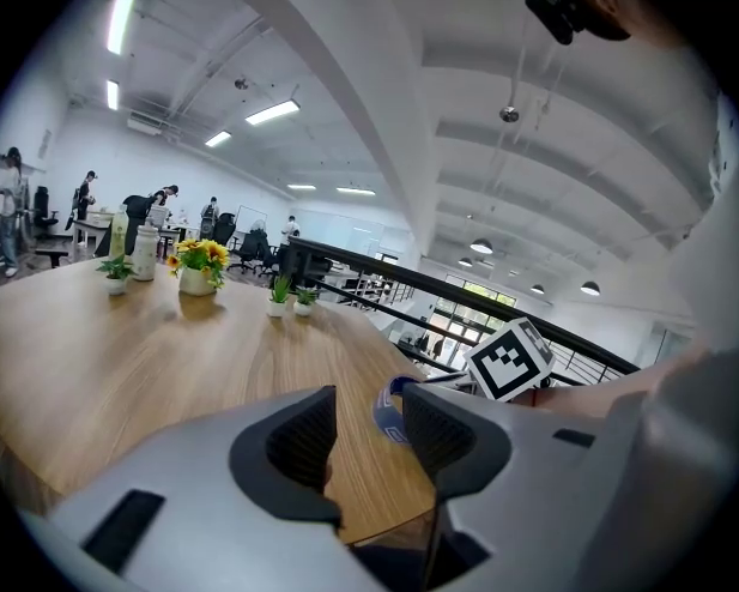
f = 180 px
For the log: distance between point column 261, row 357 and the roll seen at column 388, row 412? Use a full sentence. In the real scene, point column 261, row 357 and the roll seen at column 388, row 412 are separated by 0.25 meters, point to point.
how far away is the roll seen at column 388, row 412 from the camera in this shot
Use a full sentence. In camera coordinates, the roll seen at column 388, row 412 has a depth of 0.23 meters.
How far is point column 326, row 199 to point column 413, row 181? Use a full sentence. In the real scene, point column 326, row 199 and point column 413, row 181 are separated by 3.82 meters, point to point.
